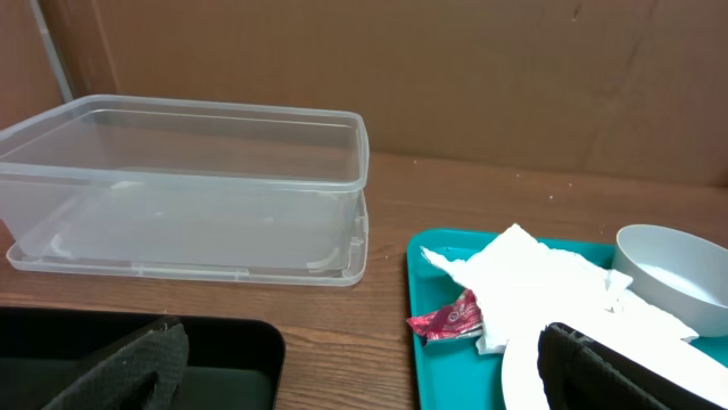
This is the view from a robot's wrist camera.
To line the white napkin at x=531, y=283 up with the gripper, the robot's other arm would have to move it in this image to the left.
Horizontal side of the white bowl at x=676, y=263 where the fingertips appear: left
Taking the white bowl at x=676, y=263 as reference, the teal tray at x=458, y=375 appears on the left side in the photo.
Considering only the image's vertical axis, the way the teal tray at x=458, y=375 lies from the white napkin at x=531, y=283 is down.
